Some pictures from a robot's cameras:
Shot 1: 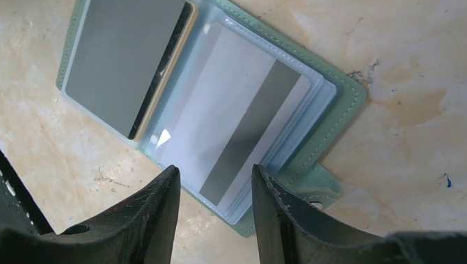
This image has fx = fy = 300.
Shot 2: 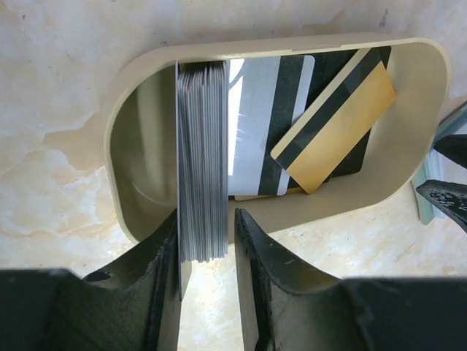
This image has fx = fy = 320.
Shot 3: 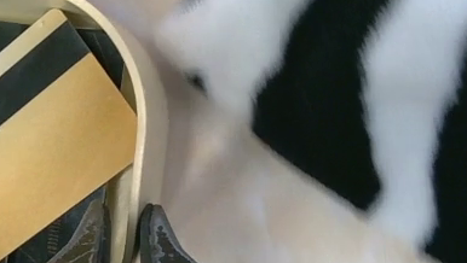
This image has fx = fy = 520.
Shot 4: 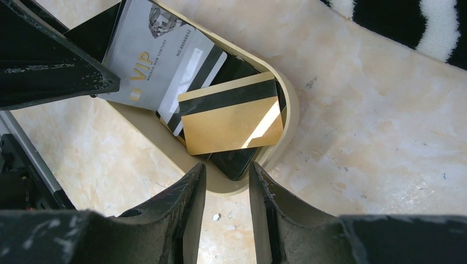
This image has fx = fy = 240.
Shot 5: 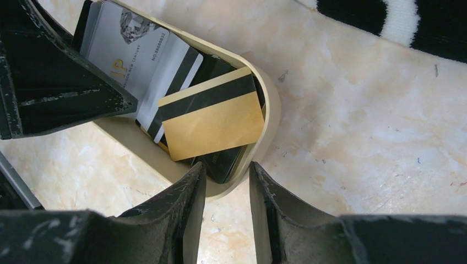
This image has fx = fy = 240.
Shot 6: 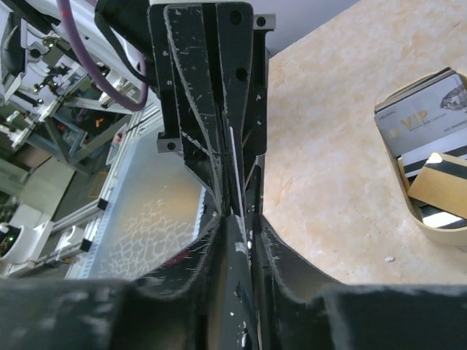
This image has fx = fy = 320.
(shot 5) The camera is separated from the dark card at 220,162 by 18.6 centimeters.
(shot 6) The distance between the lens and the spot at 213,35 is 18.4 centimeters.
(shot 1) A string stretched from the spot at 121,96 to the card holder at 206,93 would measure 5.3 centimeters.
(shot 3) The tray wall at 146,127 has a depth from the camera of 14.0 centimeters.
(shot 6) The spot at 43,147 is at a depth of 370.2 centimeters.
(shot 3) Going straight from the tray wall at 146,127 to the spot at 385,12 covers 6.4 centimeters.
